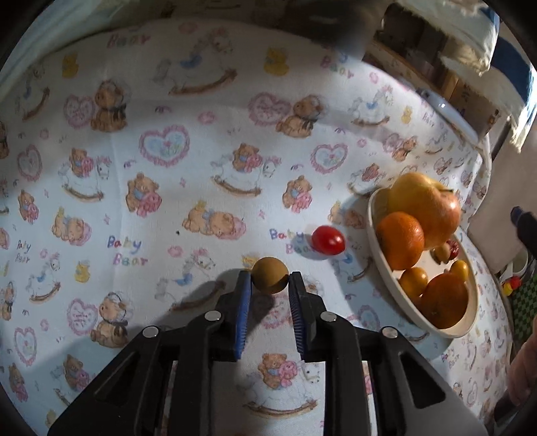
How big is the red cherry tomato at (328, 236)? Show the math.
Real span: about 2.4 cm
Opposite edges: (328, 225), (328, 256)
Span in the image = 256 - 225 = 31 px
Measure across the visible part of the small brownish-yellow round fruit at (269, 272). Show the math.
Real span: about 2.2 cm
Opposite edges: (265, 293), (273, 257)
Span in the image = sqrt((273 - 265)^2 + (293 - 257)^2) = 37 px
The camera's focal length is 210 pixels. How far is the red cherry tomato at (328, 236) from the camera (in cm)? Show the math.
Distance = focal length * real span / span in the image = 210 * 2.4 / 31 = 16.3 cm
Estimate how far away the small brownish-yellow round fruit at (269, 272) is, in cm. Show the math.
Distance = focal length * real span / span in the image = 210 * 2.2 / 37 = 12.5 cm
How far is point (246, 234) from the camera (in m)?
0.159
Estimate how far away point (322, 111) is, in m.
0.126
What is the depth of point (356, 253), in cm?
17.2
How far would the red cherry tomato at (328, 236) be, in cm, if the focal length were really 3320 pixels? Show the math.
Distance = focal length * real span / span in the image = 3320 * 2.4 / 31 = 257.0 cm
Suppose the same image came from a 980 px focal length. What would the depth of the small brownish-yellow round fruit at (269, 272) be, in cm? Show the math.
Distance = focal length * real span / span in the image = 980 * 2.2 / 37 = 58.3 cm
